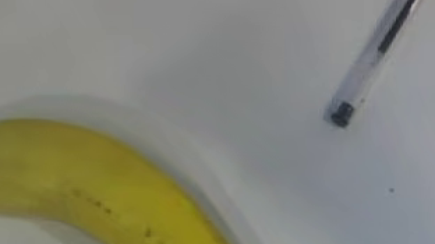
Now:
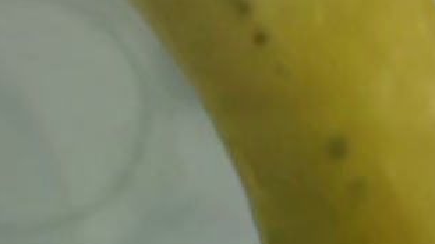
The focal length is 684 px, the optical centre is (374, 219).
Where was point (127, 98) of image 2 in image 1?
out of view
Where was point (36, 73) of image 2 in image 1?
out of view
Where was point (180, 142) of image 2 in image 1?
out of view
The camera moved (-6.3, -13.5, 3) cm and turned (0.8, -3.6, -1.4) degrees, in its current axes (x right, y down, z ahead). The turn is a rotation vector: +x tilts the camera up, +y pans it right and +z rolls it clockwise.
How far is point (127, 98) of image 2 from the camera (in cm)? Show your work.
Same point in image 1: out of view, so can't triangulate
Depth: about 26.4 cm
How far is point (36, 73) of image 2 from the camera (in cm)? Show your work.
Same point in image 1: out of view, so can't triangulate
Depth: about 25.9 cm
